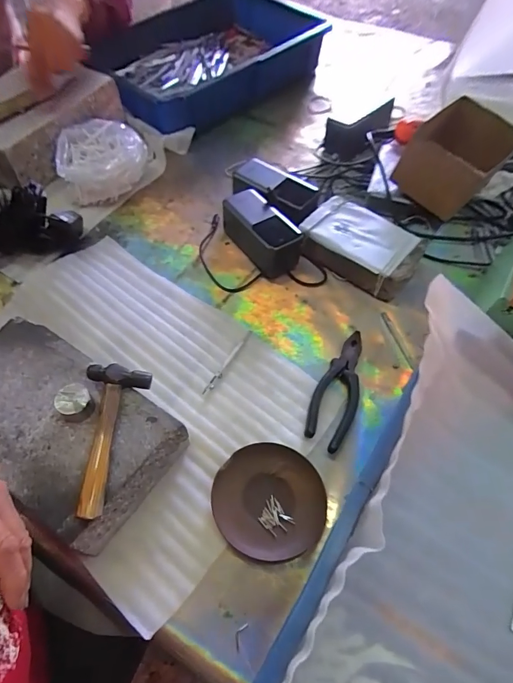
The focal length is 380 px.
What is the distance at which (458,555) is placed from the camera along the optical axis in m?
0.358

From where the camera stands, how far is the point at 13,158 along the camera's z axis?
626 mm

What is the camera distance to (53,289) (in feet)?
1.743

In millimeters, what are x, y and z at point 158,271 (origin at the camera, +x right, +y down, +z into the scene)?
(-147, -96, 578)

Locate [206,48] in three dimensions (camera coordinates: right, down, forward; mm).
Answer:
(-118, -632, 961)

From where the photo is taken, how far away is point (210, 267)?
1.918 ft

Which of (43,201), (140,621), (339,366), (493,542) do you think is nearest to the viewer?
(140,621)

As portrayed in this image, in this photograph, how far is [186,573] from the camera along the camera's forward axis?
33.9 centimetres

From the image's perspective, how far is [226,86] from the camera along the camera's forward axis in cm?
76.9

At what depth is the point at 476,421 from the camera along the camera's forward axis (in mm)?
411

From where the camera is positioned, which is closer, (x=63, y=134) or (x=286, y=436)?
(x=286, y=436)

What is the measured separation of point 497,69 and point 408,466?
0.832 metres

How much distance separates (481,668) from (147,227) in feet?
2.235

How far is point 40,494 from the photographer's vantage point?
327mm

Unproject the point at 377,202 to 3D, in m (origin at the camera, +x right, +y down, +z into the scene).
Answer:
(0.183, -0.205, 0.654)

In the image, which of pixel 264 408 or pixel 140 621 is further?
pixel 264 408

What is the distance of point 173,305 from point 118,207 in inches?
9.51

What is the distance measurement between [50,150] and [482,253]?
0.712 meters

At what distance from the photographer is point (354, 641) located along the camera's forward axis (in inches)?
12.17

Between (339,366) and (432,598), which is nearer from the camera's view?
(432,598)

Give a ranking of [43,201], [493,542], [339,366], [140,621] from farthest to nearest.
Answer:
[43,201] > [339,366] > [493,542] > [140,621]

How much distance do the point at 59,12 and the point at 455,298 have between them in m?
0.691

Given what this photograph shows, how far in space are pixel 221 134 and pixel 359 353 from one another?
0.541m
